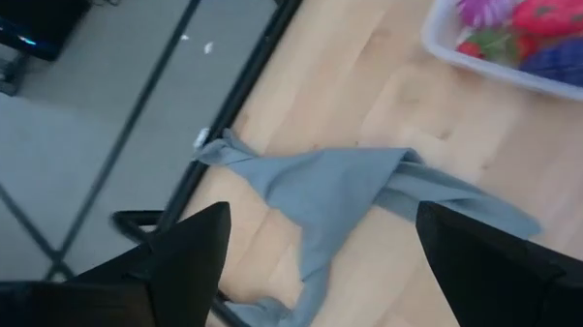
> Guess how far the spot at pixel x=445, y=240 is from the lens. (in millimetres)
88 millimetres.
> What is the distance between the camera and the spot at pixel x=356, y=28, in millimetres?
395 millimetres.
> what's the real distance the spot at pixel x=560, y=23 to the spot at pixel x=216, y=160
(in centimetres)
39.6 centimetres.
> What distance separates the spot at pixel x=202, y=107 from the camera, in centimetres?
153.1 centimetres.
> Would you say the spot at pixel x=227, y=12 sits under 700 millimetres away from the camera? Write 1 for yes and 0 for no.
0
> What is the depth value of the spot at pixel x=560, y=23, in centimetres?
28.0 centimetres.
